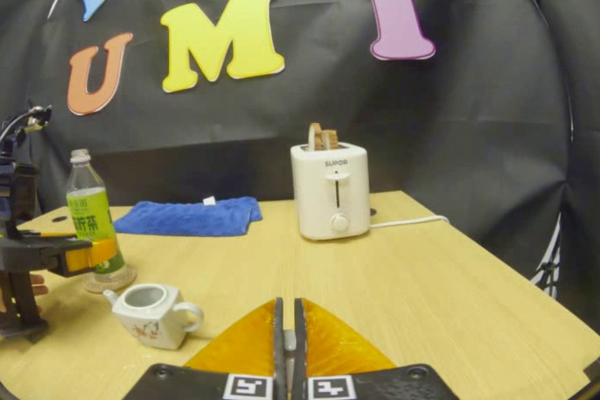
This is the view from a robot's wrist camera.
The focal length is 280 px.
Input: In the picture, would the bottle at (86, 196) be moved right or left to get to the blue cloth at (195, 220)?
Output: Right.
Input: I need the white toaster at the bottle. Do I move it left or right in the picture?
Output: Left.
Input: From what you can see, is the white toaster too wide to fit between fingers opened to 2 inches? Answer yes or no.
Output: Yes.
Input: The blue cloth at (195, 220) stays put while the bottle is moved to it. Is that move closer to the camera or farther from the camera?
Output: Farther.
